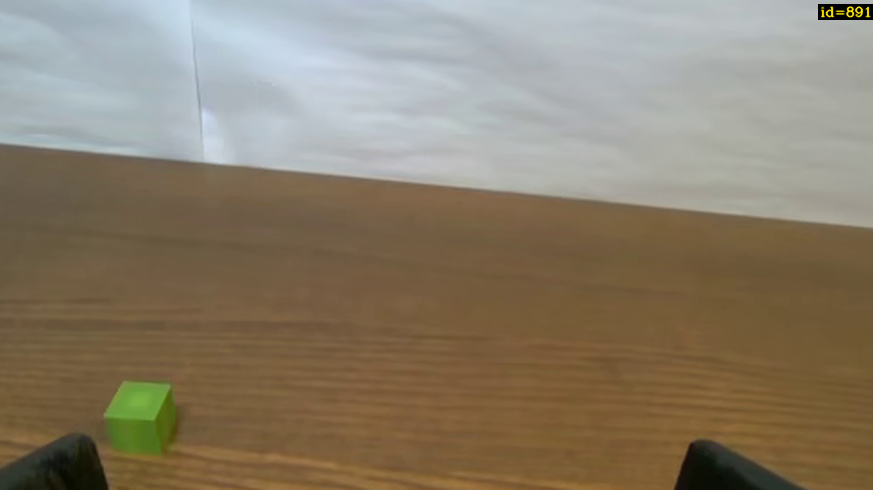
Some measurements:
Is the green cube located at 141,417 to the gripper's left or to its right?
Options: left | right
left
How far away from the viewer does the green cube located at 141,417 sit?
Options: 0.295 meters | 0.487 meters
0.295 meters
